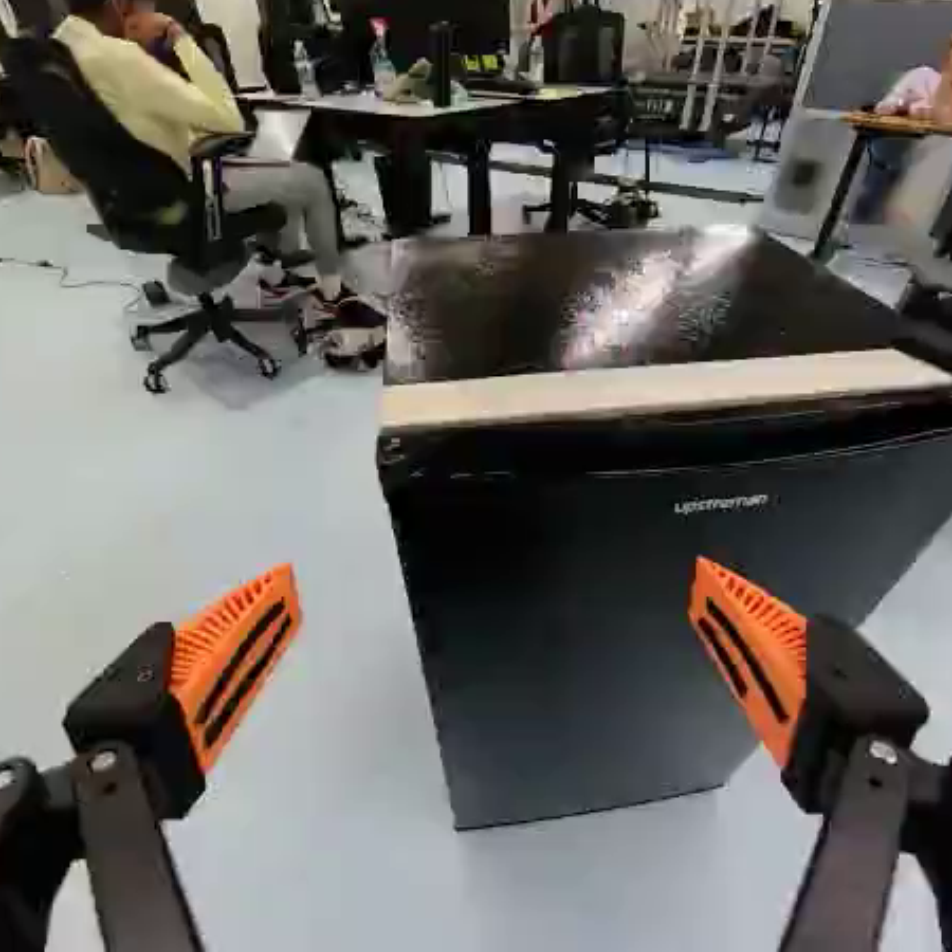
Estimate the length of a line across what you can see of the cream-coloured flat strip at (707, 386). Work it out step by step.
Actual span ≈ 41.3 cm
Edge pixels: (380, 410), (942, 370)
Span in the image = √((942 - 380)² + (410 - 370)²) = 563 px
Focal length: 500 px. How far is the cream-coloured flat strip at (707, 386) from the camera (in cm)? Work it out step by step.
Depth = focal length × actual span / span in the image = 500 × 41.3 / 563 = 36.7 cm
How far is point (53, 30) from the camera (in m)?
1.05
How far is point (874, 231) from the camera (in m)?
2.87
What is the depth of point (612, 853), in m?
0.81
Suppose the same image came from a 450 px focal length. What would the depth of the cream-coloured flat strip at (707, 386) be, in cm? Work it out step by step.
Depth = focal length × actual span / span in the image = 450 × 41.3 / 563 = 33.0 cm
